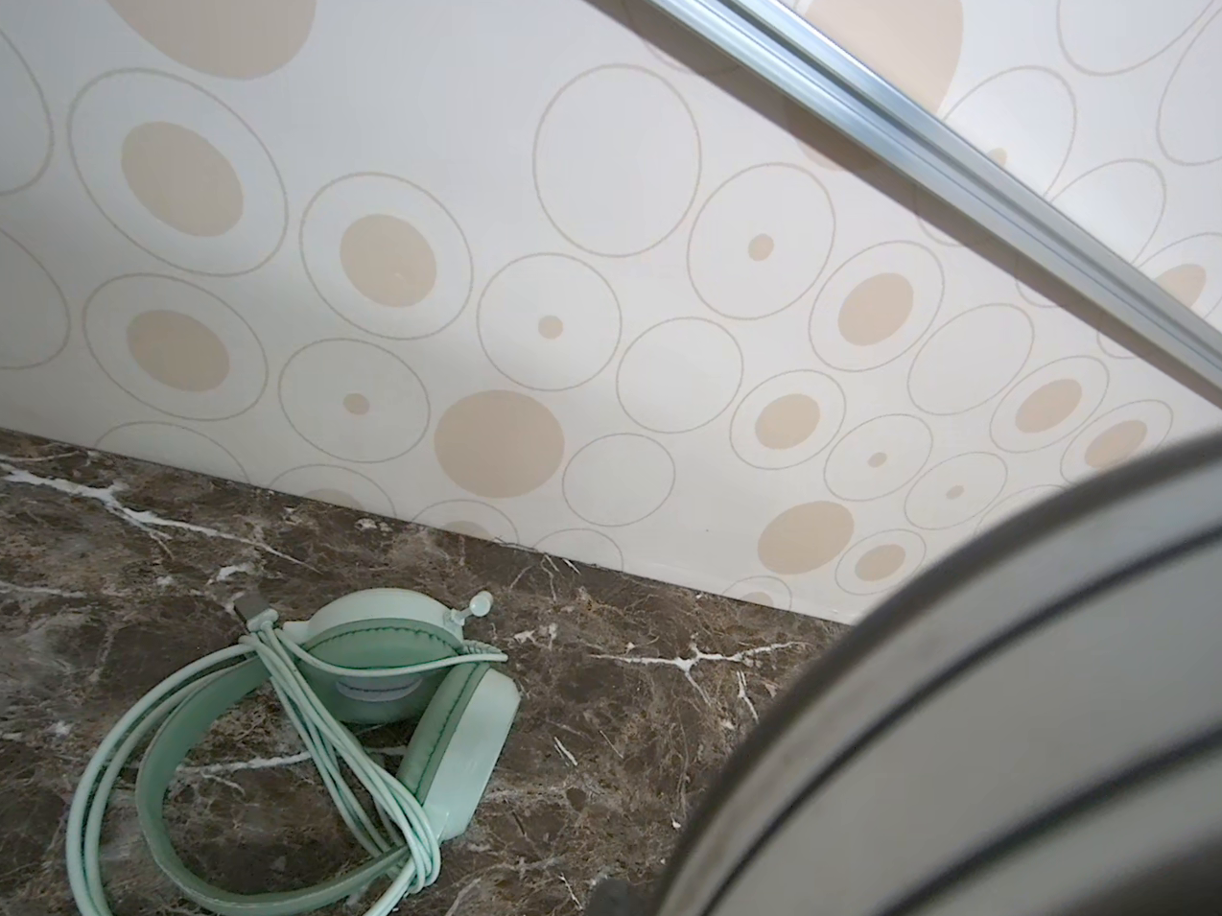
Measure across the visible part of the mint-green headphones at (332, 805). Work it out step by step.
Real size ≈ 17.8 cm
Edge pixels: (189, 665), (416, 888)
Apparent size = √((416 − 189)² + (888 − 665)²) = 318 px
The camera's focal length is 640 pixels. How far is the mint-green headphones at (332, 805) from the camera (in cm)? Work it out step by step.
Distance = focal length × real size ÷ apparent size = 640 × 17.8 ÷ 318 = 35.8 cm
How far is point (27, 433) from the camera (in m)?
0.456
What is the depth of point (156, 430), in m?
0.472
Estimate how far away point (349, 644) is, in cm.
37.6
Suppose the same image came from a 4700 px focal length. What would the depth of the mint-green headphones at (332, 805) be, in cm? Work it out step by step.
Distance = focal length × real size ÷ apparent size = 4700 × 17.8 ÷ 318 = 263.1 cm
